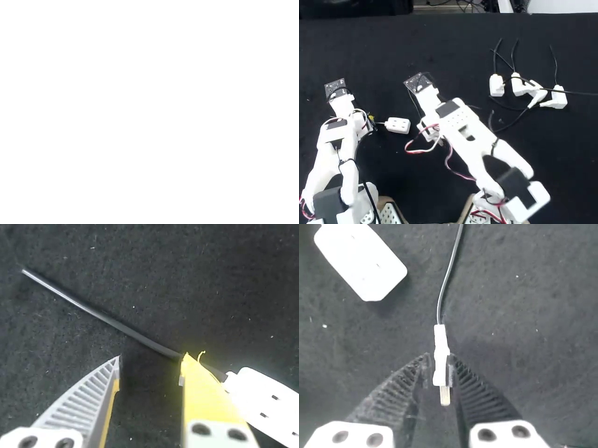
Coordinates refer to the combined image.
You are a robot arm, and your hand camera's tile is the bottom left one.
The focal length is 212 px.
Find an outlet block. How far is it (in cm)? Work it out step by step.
Pixel: (261, 396)
Edges: (253, 426), (279, 383)
Size in the image = √((279 − 253)² + (426 − 383)²) = 50 px
Actual size ≈ 3.2 cm
Depth = focal length × actual size / size in the image = 212 × 3.2 / 50 = 13.6 cm
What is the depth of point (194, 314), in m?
0.136
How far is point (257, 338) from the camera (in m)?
0.138
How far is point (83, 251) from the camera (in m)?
0.131
